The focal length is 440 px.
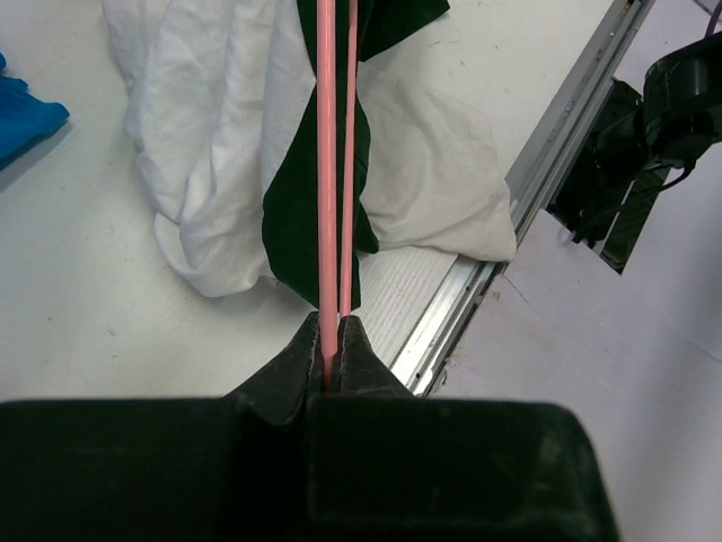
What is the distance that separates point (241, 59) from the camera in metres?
0.258

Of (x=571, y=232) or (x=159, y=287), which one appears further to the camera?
(x=571, y=232)

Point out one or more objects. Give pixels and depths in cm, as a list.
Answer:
- t-shirt [214,136]: 27.1 cm

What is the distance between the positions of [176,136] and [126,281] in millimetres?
126

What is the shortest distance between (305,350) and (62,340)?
0.310 m

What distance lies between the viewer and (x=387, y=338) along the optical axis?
15.67 inches

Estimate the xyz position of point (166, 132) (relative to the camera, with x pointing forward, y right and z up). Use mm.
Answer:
(303, -128, 98)

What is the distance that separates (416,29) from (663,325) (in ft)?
1.376

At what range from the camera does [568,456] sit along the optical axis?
32 mm

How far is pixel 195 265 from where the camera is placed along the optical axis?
297mm

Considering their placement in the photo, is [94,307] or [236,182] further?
[94,307]

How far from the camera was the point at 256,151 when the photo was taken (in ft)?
0.880

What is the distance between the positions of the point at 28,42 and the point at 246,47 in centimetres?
24.0

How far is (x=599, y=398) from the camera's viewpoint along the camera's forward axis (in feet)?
1.462

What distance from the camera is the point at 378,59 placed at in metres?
0.446

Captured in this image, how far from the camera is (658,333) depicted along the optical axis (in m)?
0.481

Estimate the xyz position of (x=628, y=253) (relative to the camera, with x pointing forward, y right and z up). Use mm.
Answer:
(490, 309, 24)
